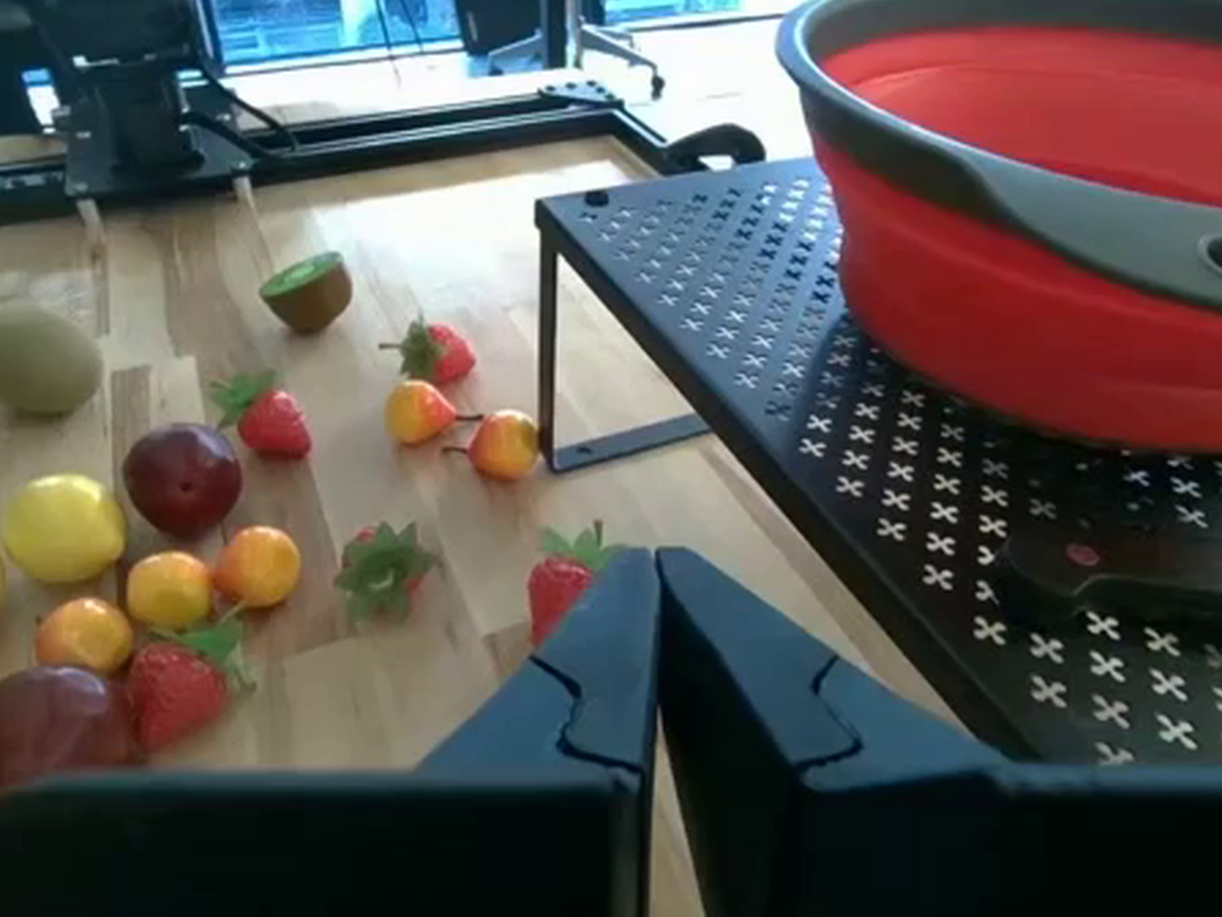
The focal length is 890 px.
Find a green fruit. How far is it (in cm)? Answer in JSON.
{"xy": [28, 356], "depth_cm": 43.4}
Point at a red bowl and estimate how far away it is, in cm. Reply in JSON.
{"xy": [1084, 154], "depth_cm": 30.8}
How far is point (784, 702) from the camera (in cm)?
6.7
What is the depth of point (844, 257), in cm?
25.5
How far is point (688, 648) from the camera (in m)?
0.083
